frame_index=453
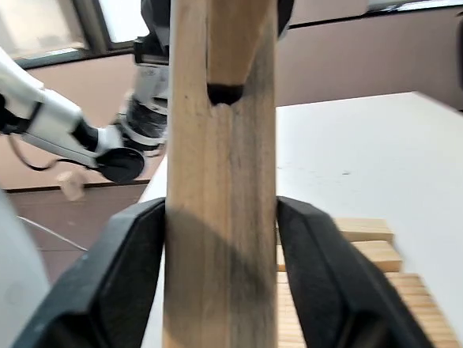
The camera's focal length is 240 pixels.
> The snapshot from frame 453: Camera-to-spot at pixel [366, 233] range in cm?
31.8
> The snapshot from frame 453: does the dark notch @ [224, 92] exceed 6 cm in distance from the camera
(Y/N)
Y
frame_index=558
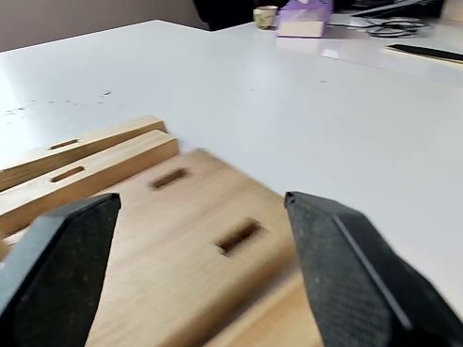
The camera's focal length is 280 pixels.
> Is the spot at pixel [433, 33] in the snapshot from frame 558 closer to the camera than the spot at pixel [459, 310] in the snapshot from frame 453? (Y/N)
N
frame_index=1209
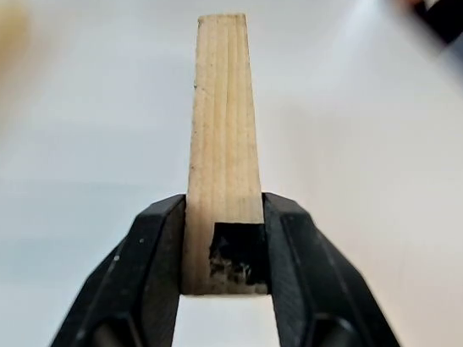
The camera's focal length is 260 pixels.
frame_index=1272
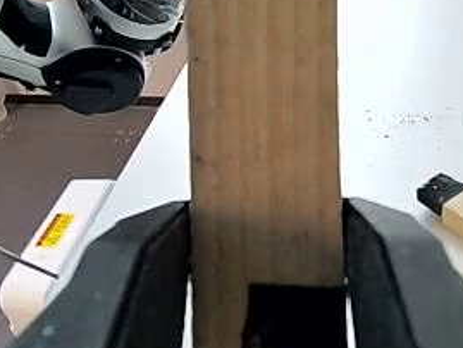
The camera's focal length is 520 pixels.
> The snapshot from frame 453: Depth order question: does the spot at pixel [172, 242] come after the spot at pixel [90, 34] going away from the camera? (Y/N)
N
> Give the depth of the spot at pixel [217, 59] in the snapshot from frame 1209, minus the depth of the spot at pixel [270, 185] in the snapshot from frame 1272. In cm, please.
3.2
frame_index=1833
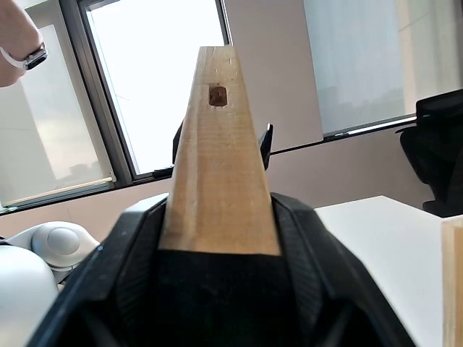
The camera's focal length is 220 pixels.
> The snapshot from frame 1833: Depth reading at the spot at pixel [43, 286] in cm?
22.9
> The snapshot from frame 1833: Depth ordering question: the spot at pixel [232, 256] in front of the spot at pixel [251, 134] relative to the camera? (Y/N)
Y
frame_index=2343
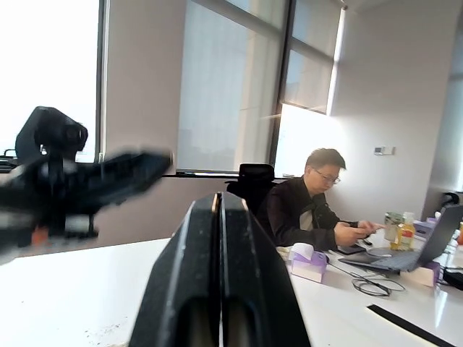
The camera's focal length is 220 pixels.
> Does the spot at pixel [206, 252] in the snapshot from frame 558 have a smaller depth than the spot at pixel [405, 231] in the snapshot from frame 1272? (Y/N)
N
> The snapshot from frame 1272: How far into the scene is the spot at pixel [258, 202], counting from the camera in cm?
9.7
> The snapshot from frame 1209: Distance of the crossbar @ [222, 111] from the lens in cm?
11.3
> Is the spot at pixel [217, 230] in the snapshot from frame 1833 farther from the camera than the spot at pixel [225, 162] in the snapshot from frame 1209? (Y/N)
N
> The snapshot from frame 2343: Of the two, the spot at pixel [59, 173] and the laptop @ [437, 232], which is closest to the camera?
spot at pixel [59, 173]
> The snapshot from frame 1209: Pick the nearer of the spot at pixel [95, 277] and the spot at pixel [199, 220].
spot at pixel [95, 277]
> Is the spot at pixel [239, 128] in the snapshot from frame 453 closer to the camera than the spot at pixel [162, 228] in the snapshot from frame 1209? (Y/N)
N
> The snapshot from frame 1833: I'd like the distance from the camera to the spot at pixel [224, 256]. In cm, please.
7.2
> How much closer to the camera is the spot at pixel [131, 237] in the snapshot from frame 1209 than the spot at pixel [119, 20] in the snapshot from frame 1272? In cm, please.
32.2
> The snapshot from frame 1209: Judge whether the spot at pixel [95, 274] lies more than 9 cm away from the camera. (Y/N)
N
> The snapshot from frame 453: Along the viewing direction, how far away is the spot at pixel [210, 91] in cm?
9.2
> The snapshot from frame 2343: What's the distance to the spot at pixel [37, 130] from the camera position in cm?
21.3
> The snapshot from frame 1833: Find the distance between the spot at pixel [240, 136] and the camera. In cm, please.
10.4
